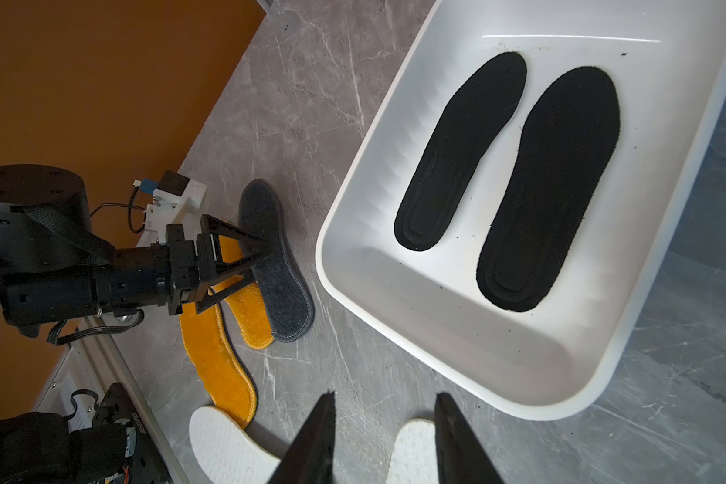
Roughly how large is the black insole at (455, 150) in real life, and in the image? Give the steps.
True size ≈ 23.8 cm
Endpoints: (401, 244), (512, 52)
Size in the image = √((512 − 401)² + (244 − 52)²) = 222 px
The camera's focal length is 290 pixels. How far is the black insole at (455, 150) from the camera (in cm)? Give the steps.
Distance = focal length × true size / size in the image = 290 × 23.8 / 222 = 31.1 cm
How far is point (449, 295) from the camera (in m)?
0.292
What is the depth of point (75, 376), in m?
0.546
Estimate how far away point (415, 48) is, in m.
0.310
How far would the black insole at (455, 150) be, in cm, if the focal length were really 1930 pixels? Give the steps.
Distance = focal length × true size / size in the image = 1930 × 23.8 / 222 = 206.9 cm
